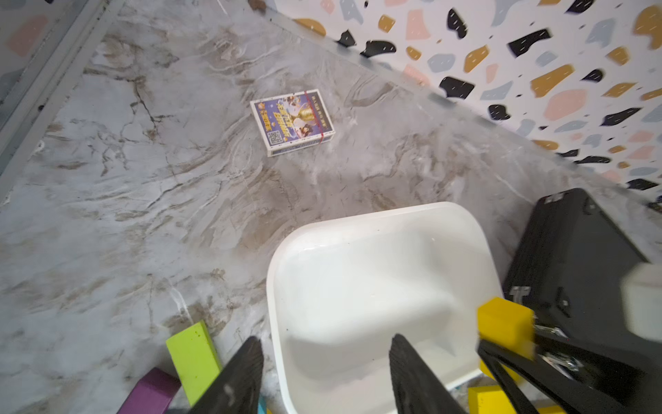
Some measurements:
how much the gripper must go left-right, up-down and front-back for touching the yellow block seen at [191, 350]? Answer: 11.7 centimetres left / 10.0 centimetres down / 6.8 centimetres forward
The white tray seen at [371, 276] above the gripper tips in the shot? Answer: yes
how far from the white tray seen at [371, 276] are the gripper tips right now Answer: 18.5 centimetres
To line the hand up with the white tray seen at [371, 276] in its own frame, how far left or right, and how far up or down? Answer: 5.2 centimetres right / 9.5 centimetres down
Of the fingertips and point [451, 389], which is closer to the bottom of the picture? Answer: point [451, 389]
